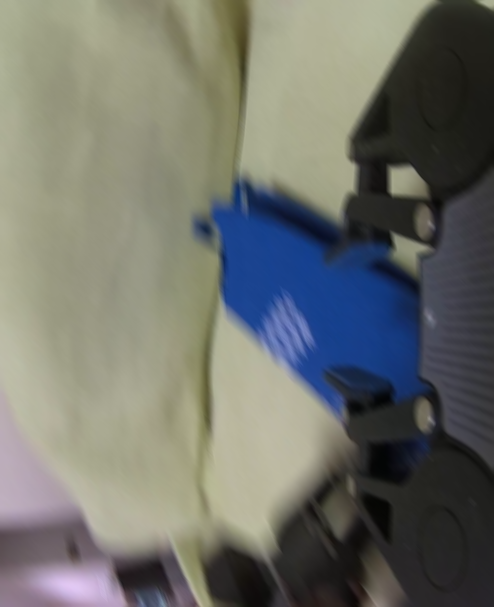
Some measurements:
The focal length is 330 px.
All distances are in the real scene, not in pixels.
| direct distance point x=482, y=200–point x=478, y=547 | 6.0 cm |
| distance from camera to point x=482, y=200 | 4.2 cm |
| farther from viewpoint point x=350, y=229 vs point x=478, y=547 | point x=350, y=229 |
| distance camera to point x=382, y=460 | 7.9 cm |
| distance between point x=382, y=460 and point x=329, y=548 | 18.5 cm |
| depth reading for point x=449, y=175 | 4.8 cm |
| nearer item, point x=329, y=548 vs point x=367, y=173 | point x=367, y=173 |
